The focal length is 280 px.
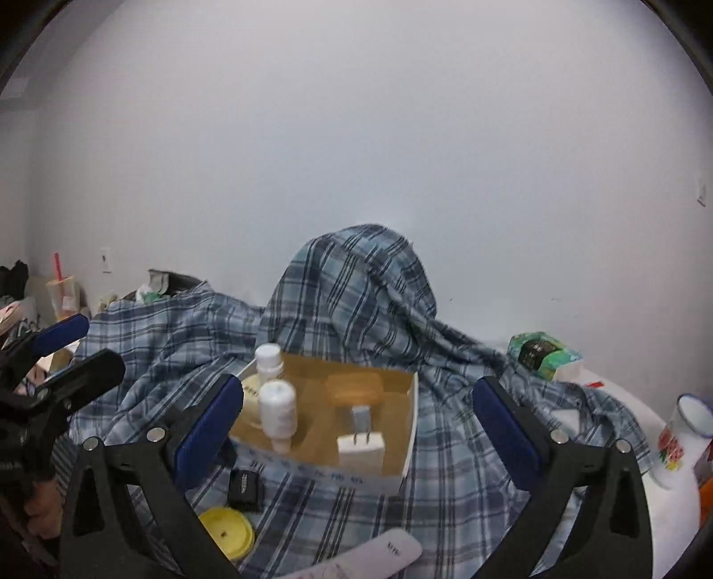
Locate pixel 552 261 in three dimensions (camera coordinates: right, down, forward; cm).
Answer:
(41.8, -7.7, 47.1)

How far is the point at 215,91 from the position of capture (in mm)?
469

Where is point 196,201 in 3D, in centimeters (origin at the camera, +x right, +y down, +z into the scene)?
(-39.6, -23.8, 56.9)

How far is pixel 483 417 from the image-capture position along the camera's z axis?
9.3 cm

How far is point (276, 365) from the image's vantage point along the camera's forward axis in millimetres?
297

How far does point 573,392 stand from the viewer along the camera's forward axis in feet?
1.039

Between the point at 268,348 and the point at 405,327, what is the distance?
23.0 centimetres

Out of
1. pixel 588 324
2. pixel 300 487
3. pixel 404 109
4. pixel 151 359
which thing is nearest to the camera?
pixel 300 487

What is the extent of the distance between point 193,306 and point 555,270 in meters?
0.754

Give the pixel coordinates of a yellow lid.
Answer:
(226, 532)

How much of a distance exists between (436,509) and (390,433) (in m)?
0.122

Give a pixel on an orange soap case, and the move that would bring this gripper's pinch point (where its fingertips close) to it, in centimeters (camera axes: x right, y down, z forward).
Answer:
(354, 389), offset (-0.2, 5.9, 14.7)

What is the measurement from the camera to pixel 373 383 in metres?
0.285

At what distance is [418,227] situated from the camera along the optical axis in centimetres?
50.8

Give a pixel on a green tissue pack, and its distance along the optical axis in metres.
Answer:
[545,354], 0.388 metres

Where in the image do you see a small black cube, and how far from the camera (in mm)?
(245, 484), 196 mm

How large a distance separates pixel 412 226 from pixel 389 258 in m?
0.150

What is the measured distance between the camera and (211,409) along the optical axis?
0.255 ft

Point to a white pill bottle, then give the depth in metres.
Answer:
(268,361), 0.291 metres

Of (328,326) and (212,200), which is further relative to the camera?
(212,200)

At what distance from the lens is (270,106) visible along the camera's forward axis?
0.472 meters

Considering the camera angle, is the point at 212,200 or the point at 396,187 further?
the point at 212,200

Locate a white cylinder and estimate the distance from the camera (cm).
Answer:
(277, 410), 24.3 cm
